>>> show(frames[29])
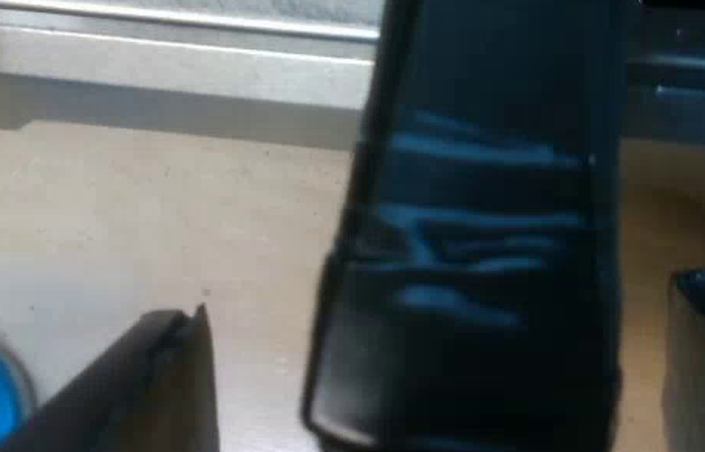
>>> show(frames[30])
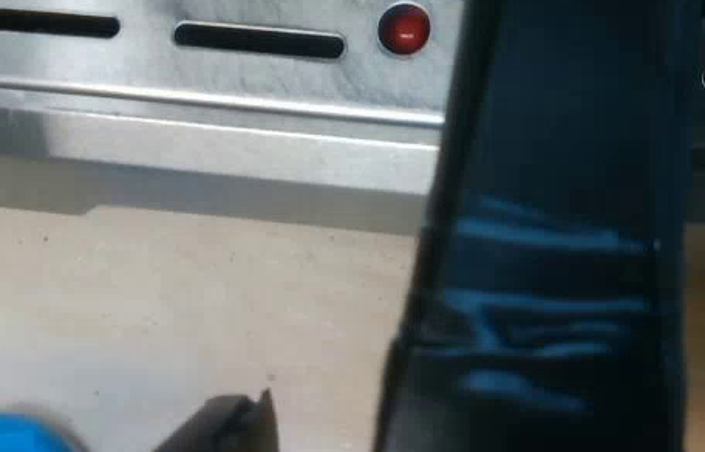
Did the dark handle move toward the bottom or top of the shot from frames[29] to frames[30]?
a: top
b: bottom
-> b
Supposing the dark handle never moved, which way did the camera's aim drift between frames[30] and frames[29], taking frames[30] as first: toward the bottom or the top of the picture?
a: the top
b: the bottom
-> b
